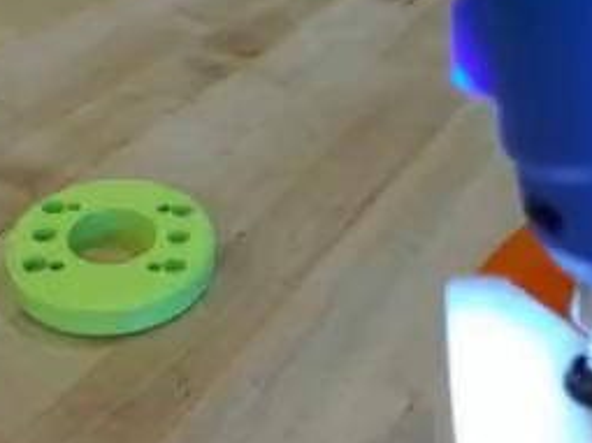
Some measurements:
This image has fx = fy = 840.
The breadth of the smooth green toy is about 0.087 m.
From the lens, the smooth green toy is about 0.398 m away.
